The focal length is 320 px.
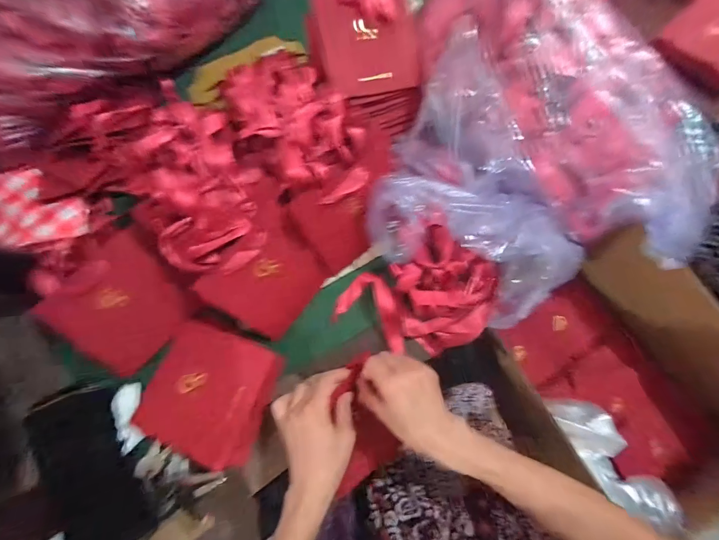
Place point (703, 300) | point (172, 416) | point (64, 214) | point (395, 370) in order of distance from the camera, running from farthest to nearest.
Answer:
1. point (703, 300)
2. point (64, 214)
3. point (172, 416)
4. point (395, 370)

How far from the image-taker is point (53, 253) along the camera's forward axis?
0.398 metres

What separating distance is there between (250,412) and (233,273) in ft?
0.564

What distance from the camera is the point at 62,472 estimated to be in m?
0.748

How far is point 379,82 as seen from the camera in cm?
46.0

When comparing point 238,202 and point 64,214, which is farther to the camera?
point 64,214

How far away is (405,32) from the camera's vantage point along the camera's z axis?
0.437 meters

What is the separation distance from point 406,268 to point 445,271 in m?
0.053

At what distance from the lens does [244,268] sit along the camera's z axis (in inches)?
15.21

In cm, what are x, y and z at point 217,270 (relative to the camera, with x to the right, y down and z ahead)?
(-16.4, 0.1, 36.5)

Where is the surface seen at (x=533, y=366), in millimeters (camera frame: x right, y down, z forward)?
(423, 233, 764)

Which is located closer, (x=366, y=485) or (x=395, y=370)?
(x=395, y=370)

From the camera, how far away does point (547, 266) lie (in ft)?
1.331

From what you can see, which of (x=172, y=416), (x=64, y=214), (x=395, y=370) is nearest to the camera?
(x=395, y=370)

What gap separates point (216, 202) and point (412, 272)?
253 millimetres

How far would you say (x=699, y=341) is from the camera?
0.606 meters

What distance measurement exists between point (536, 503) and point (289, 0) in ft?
2.727

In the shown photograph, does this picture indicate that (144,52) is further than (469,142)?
Yes

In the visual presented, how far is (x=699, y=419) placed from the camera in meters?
0.631

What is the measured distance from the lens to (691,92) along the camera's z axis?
540 mm

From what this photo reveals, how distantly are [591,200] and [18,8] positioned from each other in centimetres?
74.5

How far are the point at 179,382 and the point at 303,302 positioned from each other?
0.185 meters

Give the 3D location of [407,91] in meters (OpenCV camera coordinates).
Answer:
(0.069, -0.257, 0.453)
